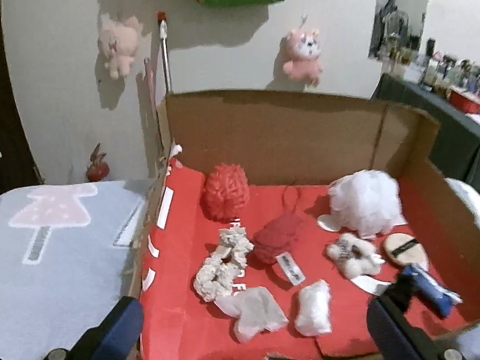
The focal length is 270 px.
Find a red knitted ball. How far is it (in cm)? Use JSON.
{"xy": [225, 190], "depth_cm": 29.5}
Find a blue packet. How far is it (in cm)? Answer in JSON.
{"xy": [431, 290], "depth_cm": 23.9}
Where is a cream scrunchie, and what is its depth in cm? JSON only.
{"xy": [220, 272], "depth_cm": 24.3}
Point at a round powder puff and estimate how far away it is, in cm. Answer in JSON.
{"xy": [402, 250], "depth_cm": 28.4}
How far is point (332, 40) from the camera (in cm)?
96.0
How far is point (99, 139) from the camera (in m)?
1.154
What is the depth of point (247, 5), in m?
0.835
